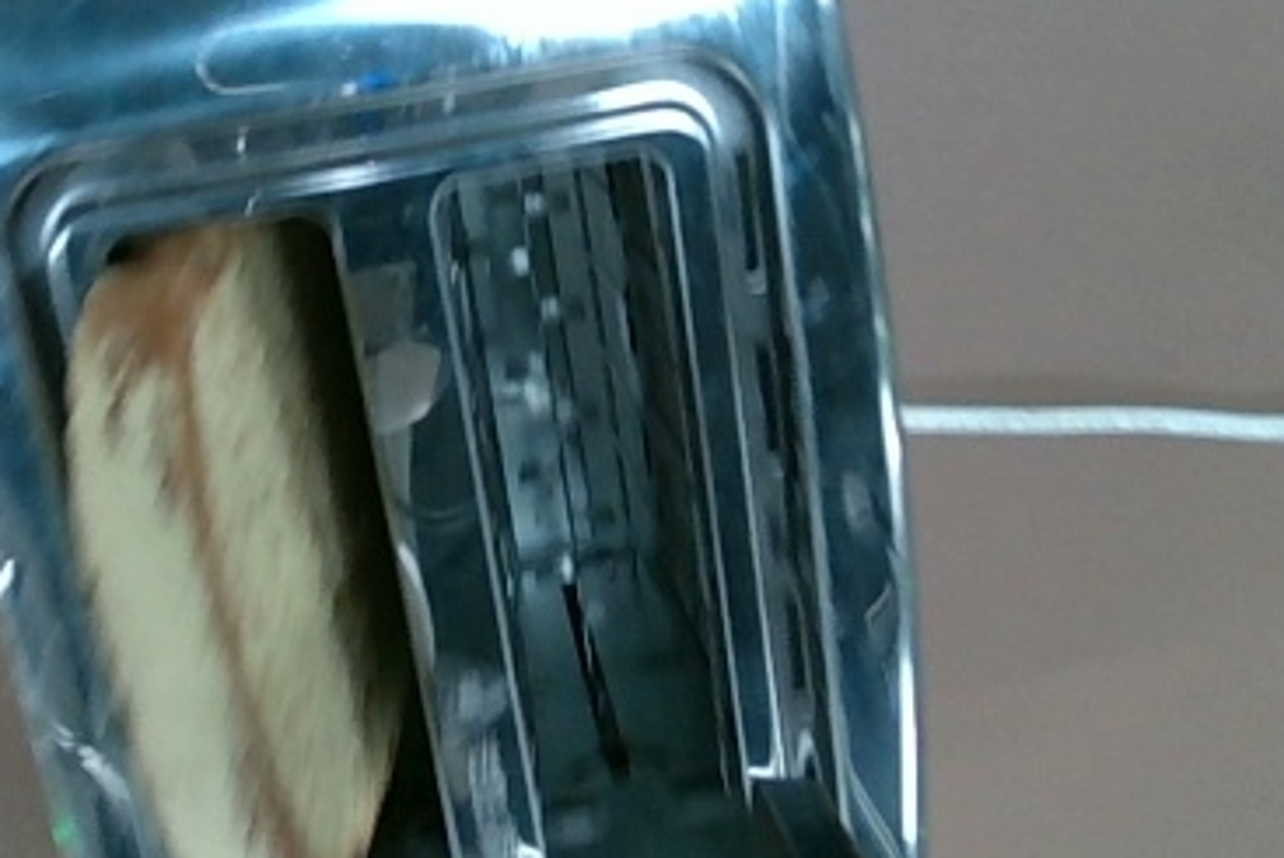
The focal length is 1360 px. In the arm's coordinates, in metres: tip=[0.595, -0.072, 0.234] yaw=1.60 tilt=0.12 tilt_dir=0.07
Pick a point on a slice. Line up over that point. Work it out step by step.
Slice: at (236, 555)
Where the gripper would land: (372, 572)
Error right in the image ≈ -0.017 m
Error up in the image ≈ 0.020 m
Image right, in the arm's axes = (cos(yaw), sin(yaw)) = (cos(1.60), sin(1.60)) = (-0.029, 1.000)
Image up, in the arm's axes = (-sin(yaw), cos(yaw)) = (-1.000, -0.029)
Move = error right * image right + error up * image up = -0.017 * (-0.029, 1.000) + 0.020 * (-1.000, -0.029) = (-0.020, -0.018) m
New position = tip + move = (0.595, -0.072) + (-0.020, -0.018) = (0.575, -0.090) m
Distance to move = sqrt((-0.020)^2 + (-0.018)^2) = 0.027 m
Lined up to begin with (within 0.02 m)? 0.027 >= 0.02, so no
